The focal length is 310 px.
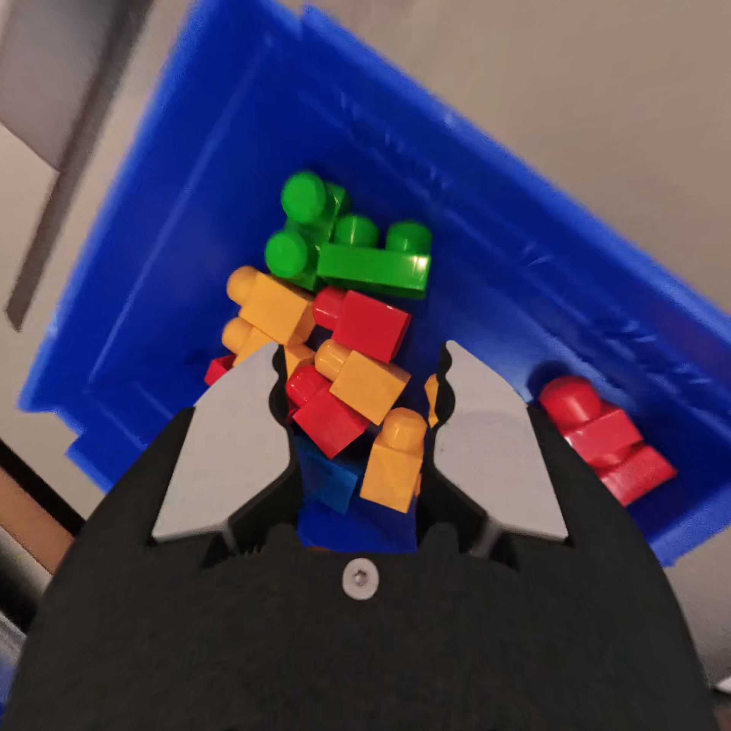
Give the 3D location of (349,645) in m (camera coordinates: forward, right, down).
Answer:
(0.042, -0.002, 0.038)

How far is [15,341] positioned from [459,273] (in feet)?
1.321

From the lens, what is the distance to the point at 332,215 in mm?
182

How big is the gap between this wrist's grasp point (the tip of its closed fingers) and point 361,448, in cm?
10.9

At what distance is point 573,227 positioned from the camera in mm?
91

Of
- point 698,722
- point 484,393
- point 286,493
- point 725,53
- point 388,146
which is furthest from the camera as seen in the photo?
point 725,53

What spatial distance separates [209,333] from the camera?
8.89 inches

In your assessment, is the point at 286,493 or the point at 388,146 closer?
the point at 286,493

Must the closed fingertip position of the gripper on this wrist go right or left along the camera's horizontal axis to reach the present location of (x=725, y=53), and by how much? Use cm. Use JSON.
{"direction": "right", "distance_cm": 17.7}

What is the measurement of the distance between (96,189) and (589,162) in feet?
1.139

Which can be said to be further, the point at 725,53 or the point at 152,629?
the point at 725,53

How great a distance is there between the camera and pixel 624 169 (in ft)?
0.546

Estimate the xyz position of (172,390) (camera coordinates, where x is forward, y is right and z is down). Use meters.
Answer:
(0.211, -0.133, 0.017)

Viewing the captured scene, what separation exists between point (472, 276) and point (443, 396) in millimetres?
117

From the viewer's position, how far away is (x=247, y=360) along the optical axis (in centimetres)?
11.0

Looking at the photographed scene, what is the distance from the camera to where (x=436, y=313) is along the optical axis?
199 mm

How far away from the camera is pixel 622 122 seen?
16.3 centimetres

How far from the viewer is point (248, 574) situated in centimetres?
4.9

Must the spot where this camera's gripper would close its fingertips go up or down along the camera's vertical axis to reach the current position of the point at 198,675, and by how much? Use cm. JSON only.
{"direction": "down", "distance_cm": 5.0}

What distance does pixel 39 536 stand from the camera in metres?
0.304

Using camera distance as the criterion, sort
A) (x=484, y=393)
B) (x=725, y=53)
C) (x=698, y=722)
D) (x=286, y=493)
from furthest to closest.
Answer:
(x=725, y=53) → (x=484, y=393) → (x=286, y=493) → (x=698, y=722)

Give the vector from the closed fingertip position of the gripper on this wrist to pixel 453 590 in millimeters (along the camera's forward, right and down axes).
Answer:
(-96, 15, 44)

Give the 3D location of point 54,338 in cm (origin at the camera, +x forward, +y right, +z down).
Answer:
(14.2, -14.5, -1.3)

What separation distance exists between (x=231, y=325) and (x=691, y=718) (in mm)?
219

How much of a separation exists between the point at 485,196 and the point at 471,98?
0.382ft

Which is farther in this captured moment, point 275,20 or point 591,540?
point 275,20

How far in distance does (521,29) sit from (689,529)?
0.267m
